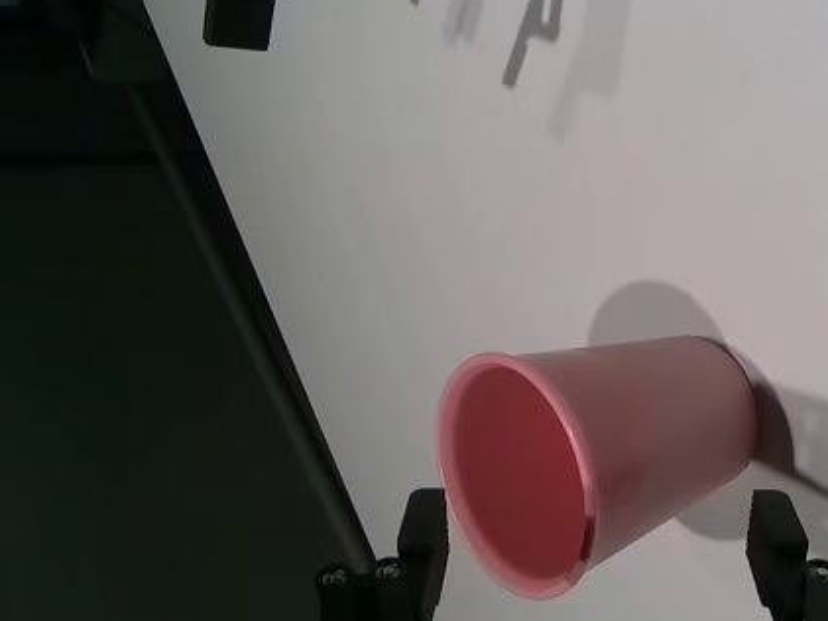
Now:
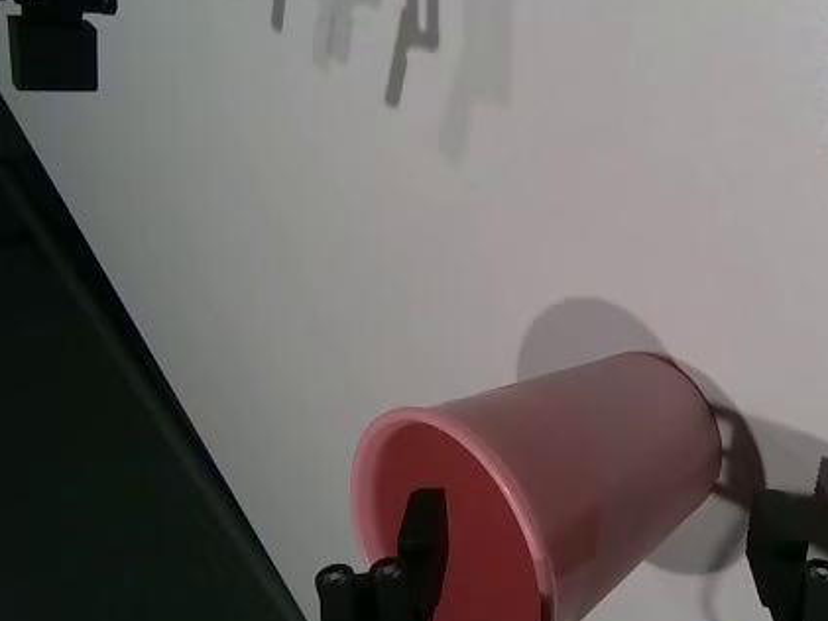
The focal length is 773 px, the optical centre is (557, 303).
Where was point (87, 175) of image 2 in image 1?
[223, 112]
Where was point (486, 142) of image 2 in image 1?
[588, 130]
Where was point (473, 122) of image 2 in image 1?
[578, 111]
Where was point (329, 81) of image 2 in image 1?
[454, 56]
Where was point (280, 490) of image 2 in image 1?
[359, 418]
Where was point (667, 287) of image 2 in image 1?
[732, 281]
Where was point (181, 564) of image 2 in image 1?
[253, 478]
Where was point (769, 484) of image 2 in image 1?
[799, 470]
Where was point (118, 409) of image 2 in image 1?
[214, 328]
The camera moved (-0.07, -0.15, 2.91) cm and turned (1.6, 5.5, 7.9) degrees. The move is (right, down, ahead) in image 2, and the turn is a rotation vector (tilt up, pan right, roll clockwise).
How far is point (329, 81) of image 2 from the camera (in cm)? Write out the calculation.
Same point in image 1: (454, 56)
Lens distortion: small
Corrected for the turn = (454, 56) rotated by (-1.6, -5.5, -7.9) degrees = (347, 97)
Disparity in x = 347 - 329 = 18 px
Pixels from centre = 347 - 557 = -210 px
Depth = (focal length * move right - pixels from centre * move ahead) / disparity = (773 * (-0.07) - (-210) * 2.91) / 18 = (-54.11 - (-611.1)) / 18 = 556.99 / 18 = 30.9 cm
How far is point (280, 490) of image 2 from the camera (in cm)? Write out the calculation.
Same point in image 1: (359, 418)
Lens distortion: small
Corrected for the turn = (359, 418) rotated by (-1.6, -5.5, -7.9) degrees = (297, 476)
Disparity in x = 297 - 280 = 17 px
Pixels from centre = 297 - 557 = -260 px
Depth = (focal length * move right - pixels from centre * move ahead) / disparity = (773 * (-0.07) - (-260) * 2.91) / 17 = (-54.11 - (-756.6)) / 17 = 702.49 / 17 = 41.3 cm
